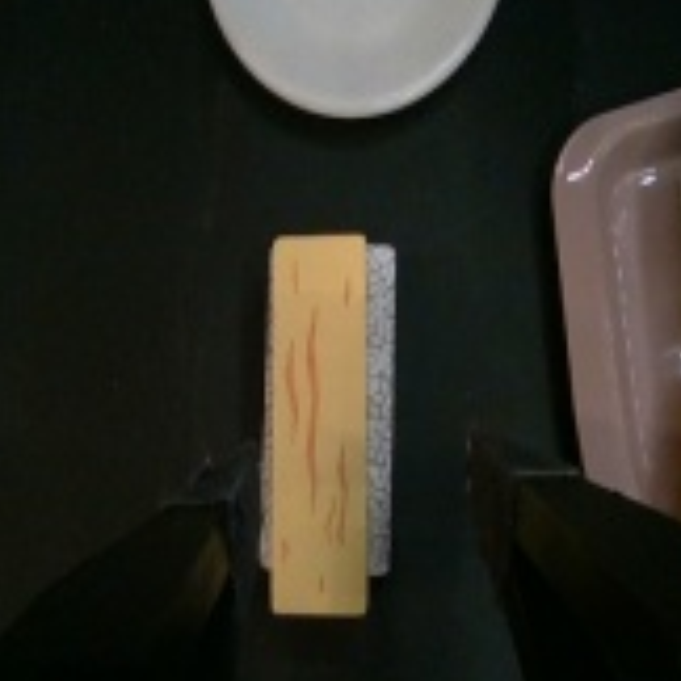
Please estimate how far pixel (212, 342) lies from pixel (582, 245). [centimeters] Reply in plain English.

About 11.9 cm apart.

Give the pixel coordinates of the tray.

(620, 174)

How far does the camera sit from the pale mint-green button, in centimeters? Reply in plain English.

This photo doesn't show any pale mint-green button.

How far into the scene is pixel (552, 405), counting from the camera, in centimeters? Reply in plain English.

Roughly 20.3 cm from the viewpoint.

